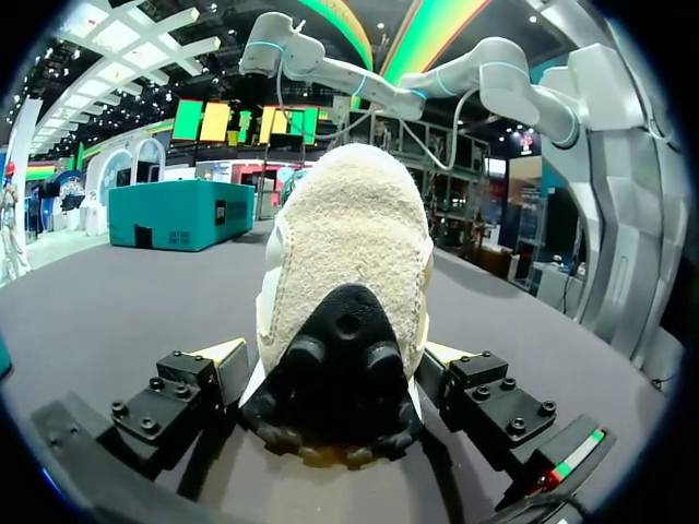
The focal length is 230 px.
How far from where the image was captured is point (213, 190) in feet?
1.346

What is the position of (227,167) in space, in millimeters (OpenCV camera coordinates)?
(-2601, -2125, 4458)

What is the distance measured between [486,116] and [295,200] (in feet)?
18.078

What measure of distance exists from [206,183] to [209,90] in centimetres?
601.9

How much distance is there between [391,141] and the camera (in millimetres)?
2155

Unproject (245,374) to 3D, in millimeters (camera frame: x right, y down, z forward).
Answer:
(-48, 56, 96)

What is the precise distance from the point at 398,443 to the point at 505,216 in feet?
15.604

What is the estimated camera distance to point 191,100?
12.235 ft

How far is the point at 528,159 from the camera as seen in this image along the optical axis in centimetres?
289.2

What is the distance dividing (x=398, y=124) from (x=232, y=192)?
2.225 meters

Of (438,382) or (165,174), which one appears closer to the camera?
(438,382)

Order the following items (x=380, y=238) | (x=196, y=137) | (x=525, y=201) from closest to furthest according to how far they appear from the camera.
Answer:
(x=380, y=238) → (x=525, y=201) → (x=196, y=137)

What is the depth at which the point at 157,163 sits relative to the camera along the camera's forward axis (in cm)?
402.9

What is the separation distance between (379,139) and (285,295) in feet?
8.131

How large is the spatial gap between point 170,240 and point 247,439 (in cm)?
43.0

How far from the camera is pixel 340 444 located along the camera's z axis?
0.067 m

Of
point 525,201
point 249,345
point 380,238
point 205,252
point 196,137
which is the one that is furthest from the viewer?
point 196,137

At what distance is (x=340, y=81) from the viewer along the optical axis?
1.745 ft

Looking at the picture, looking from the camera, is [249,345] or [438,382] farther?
[249,345]

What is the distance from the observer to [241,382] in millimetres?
90

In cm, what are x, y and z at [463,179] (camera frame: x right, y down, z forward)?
(144.0, -97.9, 236.7)

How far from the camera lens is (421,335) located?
7.6cm

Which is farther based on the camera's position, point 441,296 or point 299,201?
point 441,296
